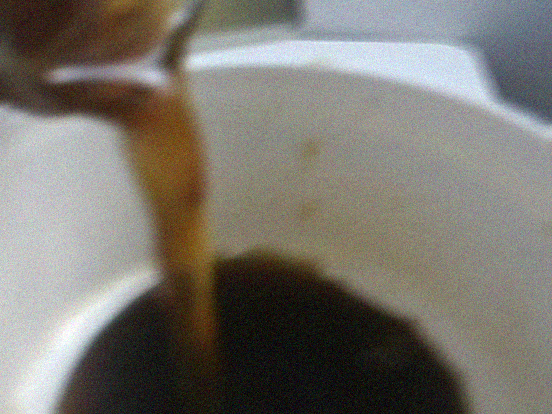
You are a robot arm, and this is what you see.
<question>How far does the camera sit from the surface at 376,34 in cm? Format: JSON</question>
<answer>{"value_cm": 67.5}</answer>
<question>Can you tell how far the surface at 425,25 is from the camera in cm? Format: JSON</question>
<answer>{"value_cm": 66.8}</answer>
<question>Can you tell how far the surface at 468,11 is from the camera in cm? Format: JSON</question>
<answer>{"value_cm": 66.0}</answer>
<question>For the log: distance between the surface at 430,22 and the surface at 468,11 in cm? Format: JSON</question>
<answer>{"value_cm": 3.1}</answer>
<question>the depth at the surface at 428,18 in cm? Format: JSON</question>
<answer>{"value_cm": 66.4}</answer>
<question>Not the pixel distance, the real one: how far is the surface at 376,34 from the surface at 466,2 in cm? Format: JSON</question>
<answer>{"value_cm": 7.7}</answer>
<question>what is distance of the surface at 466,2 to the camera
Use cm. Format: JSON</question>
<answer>{"value_cm": 65.4}</answer>
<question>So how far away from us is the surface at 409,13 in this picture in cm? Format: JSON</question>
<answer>{"value_cm": 66.2}</answer>
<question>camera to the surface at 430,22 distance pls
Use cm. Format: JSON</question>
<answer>{"value_cm": 66.6}</answer>
